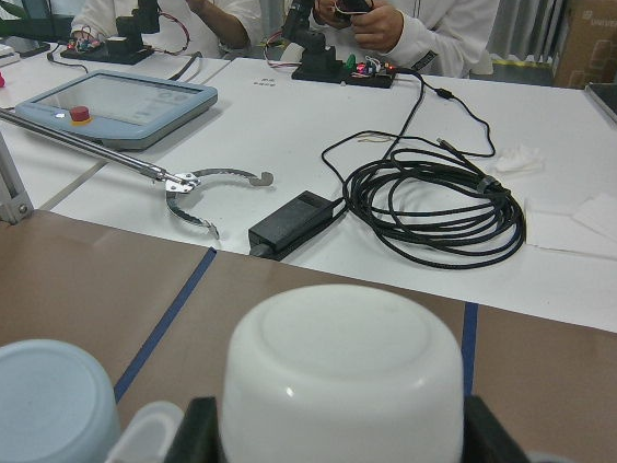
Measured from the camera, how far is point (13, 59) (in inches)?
43.94

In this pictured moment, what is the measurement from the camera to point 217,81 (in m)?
1.017

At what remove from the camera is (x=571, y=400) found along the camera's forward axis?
35.4 centimetres

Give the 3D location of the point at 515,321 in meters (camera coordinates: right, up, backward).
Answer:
(0.165, -0.072, -0.409)

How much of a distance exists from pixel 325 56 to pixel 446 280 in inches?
23.57

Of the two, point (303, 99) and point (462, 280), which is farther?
point (303, 99)

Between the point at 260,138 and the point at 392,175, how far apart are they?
0.776 ft

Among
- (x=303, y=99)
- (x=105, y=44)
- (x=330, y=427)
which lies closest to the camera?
(x=330, y=427)

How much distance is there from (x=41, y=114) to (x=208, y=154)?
301 mm

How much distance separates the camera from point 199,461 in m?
0.121

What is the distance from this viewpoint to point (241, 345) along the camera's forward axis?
0.392 ft

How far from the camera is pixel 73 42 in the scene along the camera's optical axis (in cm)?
117.0

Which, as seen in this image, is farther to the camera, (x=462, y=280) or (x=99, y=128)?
(x=99, y=128)

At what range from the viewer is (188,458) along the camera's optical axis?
4.60 inches

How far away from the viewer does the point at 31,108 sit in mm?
853

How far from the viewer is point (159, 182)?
2.367ft

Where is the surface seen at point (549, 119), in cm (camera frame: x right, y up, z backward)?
(39.9, 18.5, -85.0)

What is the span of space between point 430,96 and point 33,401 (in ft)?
2.864

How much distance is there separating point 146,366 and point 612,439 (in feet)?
1.067

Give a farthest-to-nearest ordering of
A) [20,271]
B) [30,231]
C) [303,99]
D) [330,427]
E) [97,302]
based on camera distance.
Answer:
[303,99] → [30,231] → [20,271] → [97,302] → [330,427]

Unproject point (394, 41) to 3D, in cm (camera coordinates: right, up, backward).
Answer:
(19.0, 42.1, -113.3)

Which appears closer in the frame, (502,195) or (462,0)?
(502,195)

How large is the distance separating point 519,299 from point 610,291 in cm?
9.8
